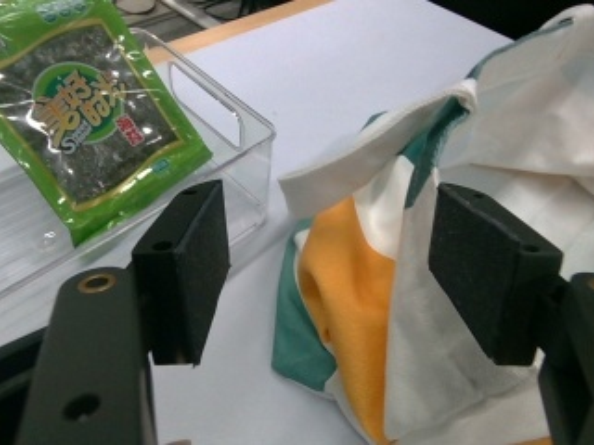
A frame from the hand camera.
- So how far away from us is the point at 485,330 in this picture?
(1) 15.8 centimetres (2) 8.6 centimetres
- (2) 8.6 centimetres
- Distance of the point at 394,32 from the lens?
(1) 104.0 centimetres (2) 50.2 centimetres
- (2) 50.2 centimetres
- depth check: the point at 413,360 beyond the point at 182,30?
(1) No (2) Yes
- (1) No
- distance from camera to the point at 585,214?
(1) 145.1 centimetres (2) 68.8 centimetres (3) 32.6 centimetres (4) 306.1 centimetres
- (3) 32.6 centimetres
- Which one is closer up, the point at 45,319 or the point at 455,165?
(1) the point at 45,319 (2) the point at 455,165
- (1) the point at 45,319
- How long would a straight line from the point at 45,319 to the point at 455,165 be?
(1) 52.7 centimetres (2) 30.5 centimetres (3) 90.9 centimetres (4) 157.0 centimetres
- (2) 30.5 centimetres
